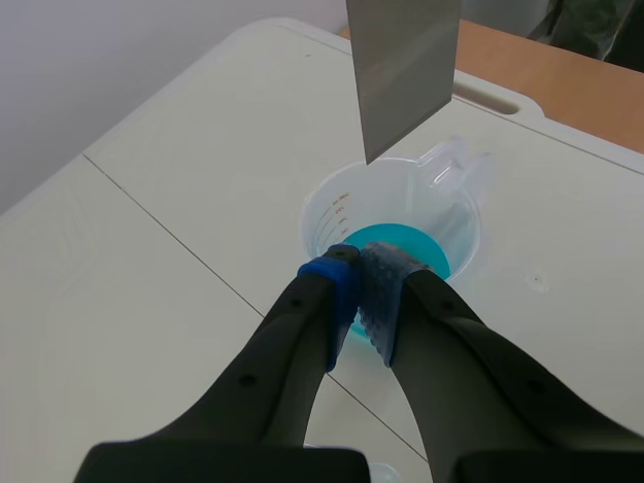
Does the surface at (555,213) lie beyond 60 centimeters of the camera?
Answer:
No
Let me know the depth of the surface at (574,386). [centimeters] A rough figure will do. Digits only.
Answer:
23
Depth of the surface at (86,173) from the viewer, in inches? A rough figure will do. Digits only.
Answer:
16
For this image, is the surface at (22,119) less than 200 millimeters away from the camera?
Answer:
No
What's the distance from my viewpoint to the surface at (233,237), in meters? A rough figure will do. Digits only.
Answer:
0.33
